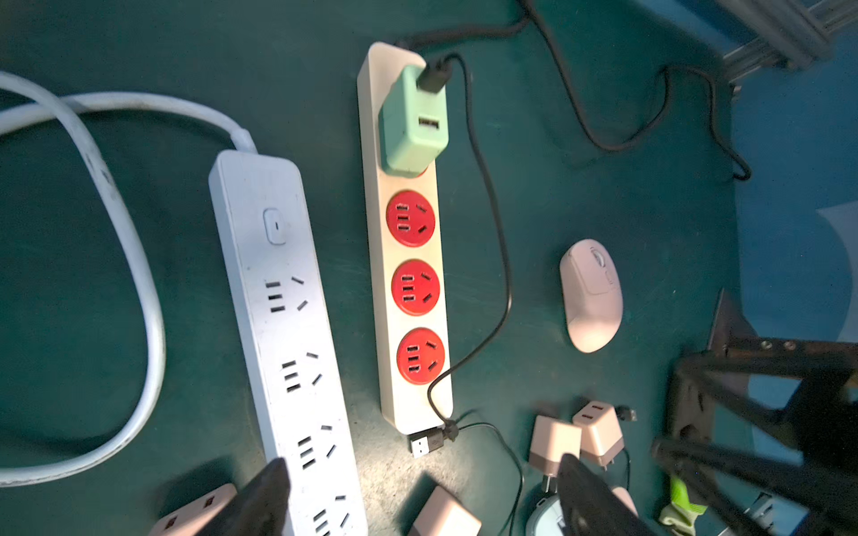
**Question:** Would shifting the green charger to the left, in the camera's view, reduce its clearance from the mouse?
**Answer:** No.

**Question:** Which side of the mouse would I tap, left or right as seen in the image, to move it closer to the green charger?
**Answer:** Right.

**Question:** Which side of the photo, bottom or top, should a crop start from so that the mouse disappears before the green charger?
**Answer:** Bottom.

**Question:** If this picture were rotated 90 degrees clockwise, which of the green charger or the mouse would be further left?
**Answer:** The mouse.

